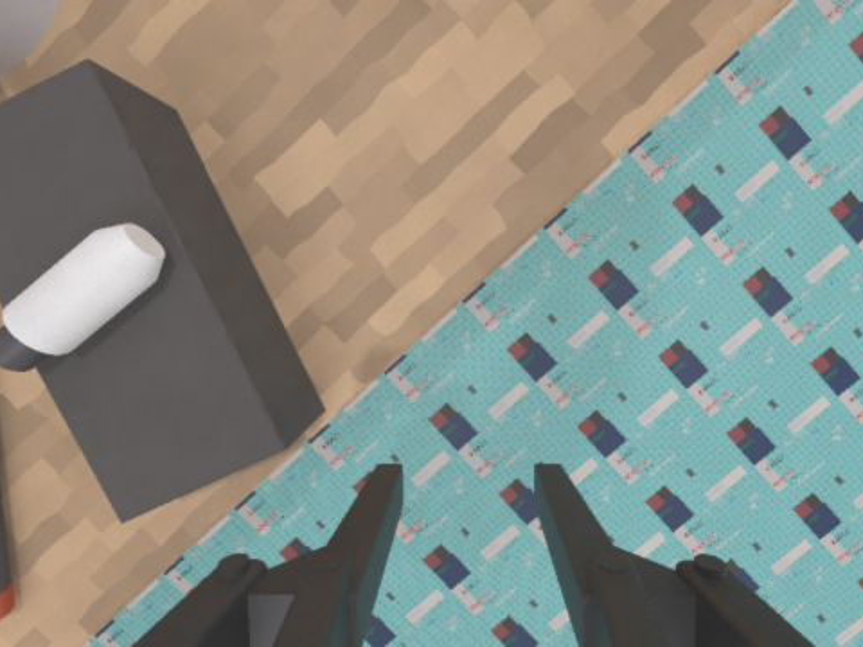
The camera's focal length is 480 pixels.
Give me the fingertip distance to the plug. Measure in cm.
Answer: 11.6 centimeters
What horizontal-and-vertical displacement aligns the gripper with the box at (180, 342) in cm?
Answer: left 8.9 centimeters; up 3.4 centimeters
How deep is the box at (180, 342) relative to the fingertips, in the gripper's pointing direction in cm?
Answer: 2.4 centimeters
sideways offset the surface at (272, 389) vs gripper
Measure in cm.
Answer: left 6.5 centimeters
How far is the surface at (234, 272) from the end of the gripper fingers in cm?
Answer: 11.2 centimeters
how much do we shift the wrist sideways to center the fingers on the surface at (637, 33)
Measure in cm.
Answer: right 6.3 centimeters
